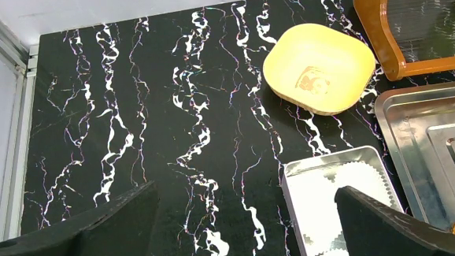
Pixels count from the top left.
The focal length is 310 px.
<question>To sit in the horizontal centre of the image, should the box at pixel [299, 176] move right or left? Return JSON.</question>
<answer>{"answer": "left"}</answer>
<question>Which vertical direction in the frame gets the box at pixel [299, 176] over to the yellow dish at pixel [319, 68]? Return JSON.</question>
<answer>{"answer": "up"}</answer>
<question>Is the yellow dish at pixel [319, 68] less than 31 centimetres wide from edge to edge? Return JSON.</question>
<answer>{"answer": true}</answer>
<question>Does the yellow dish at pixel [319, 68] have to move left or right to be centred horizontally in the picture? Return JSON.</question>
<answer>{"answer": "left"}</answer>
